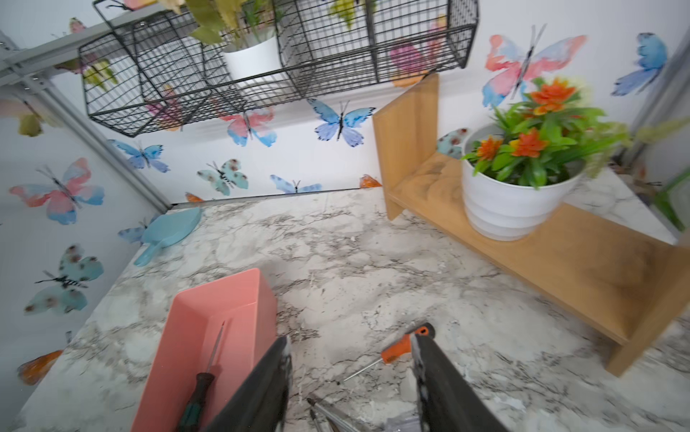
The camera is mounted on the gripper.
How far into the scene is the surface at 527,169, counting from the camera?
25.7 cm
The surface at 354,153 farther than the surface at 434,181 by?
11.7 cm
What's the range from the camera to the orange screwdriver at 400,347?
33.9 cm
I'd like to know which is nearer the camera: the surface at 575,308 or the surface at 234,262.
The surface at 575,308
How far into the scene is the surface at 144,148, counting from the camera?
66.3 cm
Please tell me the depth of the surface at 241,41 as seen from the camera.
33.5 cm
